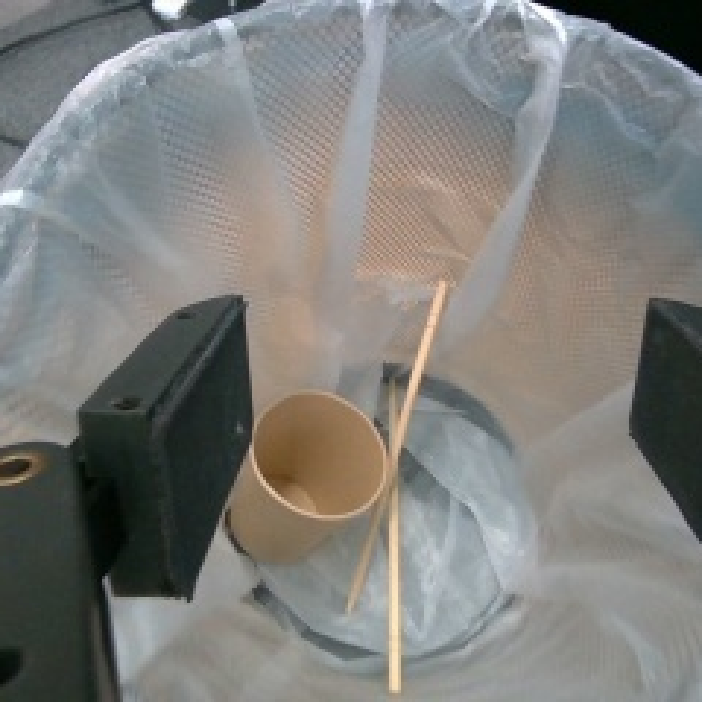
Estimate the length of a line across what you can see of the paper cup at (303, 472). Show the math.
True size ≈ 10.0 cm
Endpoints: (236, 540), (362, 414)
Size in pixels = √((362 − 236)² + (540 − 414)²) = 178 px
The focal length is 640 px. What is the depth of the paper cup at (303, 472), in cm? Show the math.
Depth = focal length × true size / size in pixels = 640 × 10.0 / 178 = 36.0 cm
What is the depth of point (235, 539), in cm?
36.3
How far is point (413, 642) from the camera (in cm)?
35.8
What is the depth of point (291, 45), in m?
0.20
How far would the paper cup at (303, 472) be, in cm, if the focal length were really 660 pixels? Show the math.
Depth = focal length × true size / size in pixels = 660 × 10.0 / 178 = 37.1 cm
